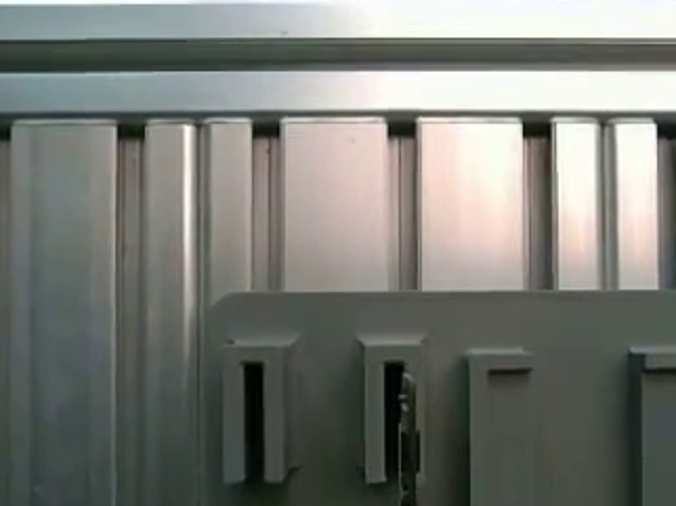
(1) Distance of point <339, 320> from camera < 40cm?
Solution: Yes
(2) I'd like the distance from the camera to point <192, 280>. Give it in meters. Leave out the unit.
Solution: 0.240
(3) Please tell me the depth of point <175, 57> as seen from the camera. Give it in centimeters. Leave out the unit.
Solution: 24.9
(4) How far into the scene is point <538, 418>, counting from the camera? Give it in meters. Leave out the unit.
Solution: 0.229
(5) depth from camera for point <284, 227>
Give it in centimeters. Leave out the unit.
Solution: 24.1
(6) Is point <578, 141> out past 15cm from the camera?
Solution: Yes
